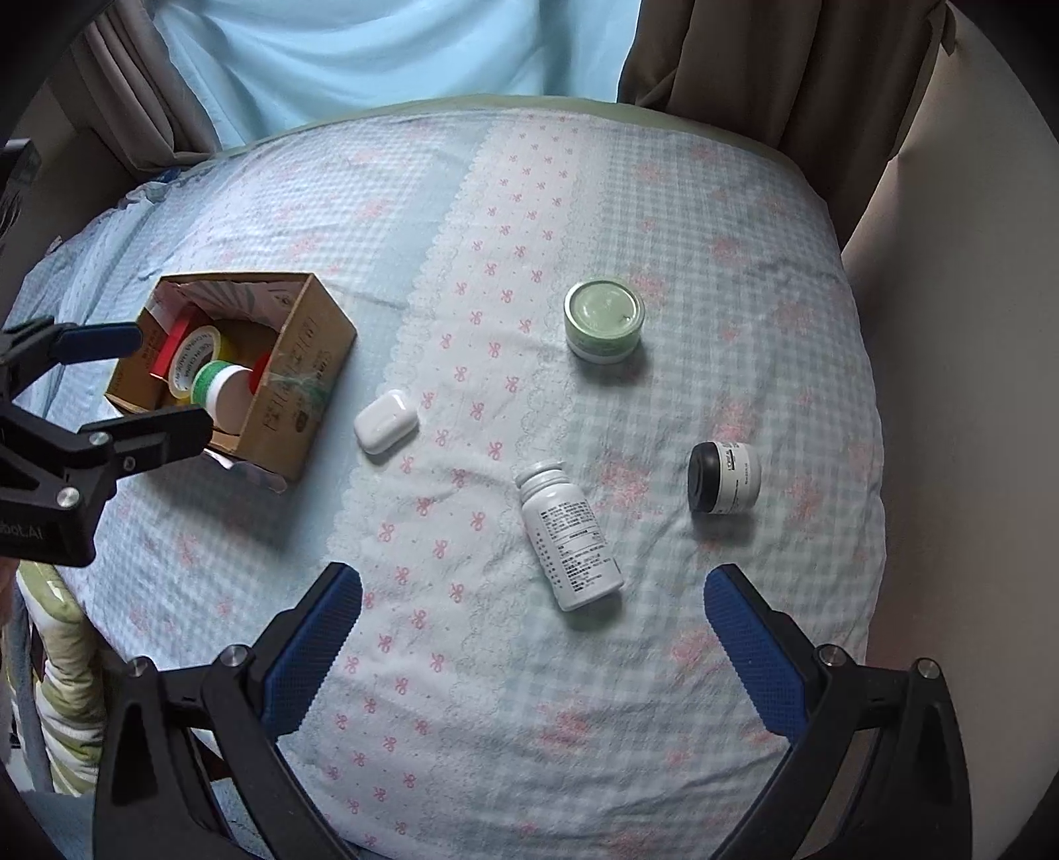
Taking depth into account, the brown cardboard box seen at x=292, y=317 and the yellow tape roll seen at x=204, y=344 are 23.1 cm apart.
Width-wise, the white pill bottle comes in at 4.7 cm.
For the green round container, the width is 6.3 cm.
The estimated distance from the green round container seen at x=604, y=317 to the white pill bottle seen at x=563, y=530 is 17.2 cm.
